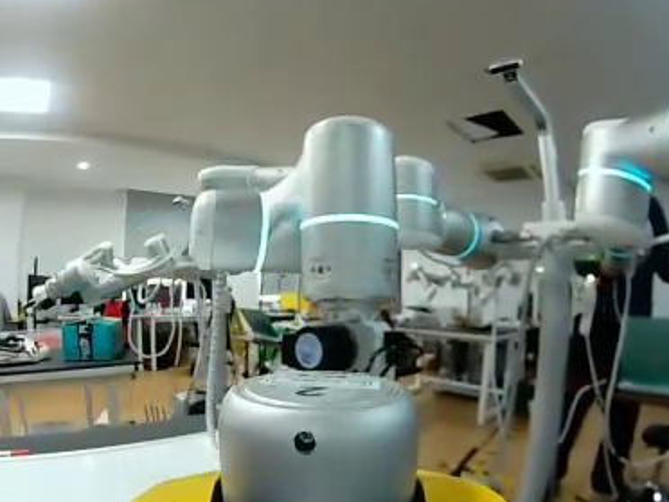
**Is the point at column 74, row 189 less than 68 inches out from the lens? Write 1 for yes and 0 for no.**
0

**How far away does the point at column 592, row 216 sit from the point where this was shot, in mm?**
roughly 450 millimetres

